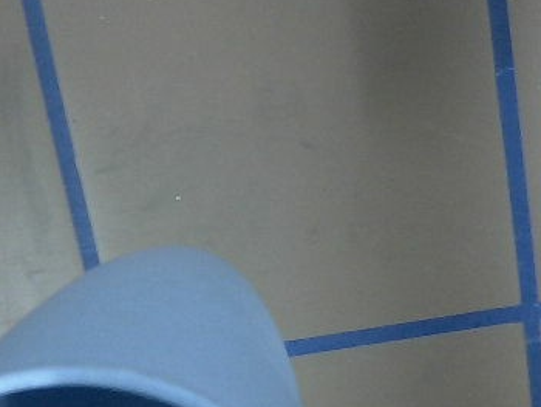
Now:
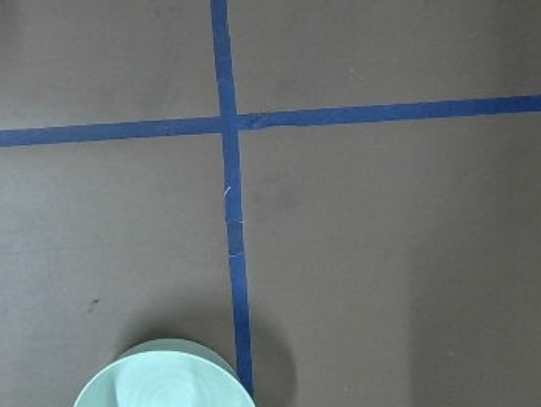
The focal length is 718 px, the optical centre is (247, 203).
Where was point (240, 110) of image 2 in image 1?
hidden
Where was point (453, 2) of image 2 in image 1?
[338, 233]
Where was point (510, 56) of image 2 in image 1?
[409, 281]
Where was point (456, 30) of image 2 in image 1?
[346, 260]
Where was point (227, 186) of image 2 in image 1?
out of view
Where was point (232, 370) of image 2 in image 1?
out of view
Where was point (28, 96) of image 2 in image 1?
out of view
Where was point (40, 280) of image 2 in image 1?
out of view
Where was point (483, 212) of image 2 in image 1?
out of view
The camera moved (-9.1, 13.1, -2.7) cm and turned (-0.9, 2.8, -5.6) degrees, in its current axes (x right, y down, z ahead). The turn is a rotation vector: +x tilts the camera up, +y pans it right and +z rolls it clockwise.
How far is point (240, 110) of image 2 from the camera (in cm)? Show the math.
In image 1: hidden, so can't triangulate
Depth ~ 43.0 cm
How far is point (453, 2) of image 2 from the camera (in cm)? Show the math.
In image 1: (338, 233)
Lens distortion: small
Without the rotation = (338, 233) rotated by (0.9, -2.8, 5.6) degrees = (300, 229)
Disparity in y = 229 - 2 = 227 px
Pixels from centre = 229 - 203 = 26 px
Depth = (focal length * move down - pixels from centre * move ahead) / disparity = (718 * 13.1 - 26 * (-2.7)) / 227 = (9405.8 - (-70.2)) / 227 = 9476 / 227 = 41.7 cm
